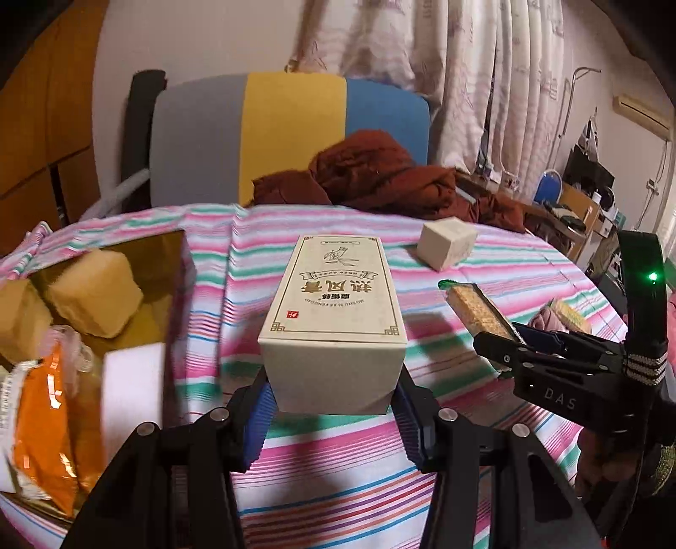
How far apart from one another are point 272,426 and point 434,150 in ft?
3.88

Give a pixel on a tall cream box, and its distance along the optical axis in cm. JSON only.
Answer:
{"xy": [334, 313], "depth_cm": 10.3}

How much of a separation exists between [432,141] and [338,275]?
1139 millimetres

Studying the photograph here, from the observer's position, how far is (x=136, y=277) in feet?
0.77

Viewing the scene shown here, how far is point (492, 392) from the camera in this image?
0.621ft

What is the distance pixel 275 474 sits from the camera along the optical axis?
12.5cm

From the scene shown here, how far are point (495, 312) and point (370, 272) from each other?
15.1 centimetres

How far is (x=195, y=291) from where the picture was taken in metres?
0.24

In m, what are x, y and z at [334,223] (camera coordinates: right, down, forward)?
(0.004, -0.110, 0.392)

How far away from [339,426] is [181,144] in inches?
39.82

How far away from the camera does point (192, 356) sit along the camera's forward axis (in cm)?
18.2

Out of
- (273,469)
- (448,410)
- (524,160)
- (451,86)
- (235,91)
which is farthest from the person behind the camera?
(524,160)

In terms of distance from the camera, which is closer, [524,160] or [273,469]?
[273,469]

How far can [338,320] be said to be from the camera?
0.10 m

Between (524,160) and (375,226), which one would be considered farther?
(524,160)

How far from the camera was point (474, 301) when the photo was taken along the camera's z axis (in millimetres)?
213

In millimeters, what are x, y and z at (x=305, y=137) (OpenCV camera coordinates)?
(-95, -561, 804)

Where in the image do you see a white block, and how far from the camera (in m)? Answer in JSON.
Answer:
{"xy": [131, 393], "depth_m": 0.120}

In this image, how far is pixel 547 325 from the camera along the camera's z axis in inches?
8.90

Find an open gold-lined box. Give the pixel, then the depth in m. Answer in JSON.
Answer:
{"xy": [140, 262], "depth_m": 0.230}

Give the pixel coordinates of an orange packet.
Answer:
(47, 427)
